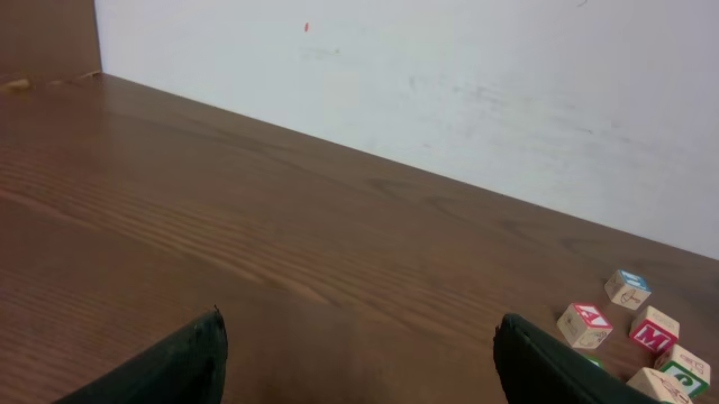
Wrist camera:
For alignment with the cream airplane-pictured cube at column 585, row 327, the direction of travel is right.
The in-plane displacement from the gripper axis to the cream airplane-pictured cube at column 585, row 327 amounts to 207 mm to the right and 177 mm down.
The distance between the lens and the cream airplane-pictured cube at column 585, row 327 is 333 mm.
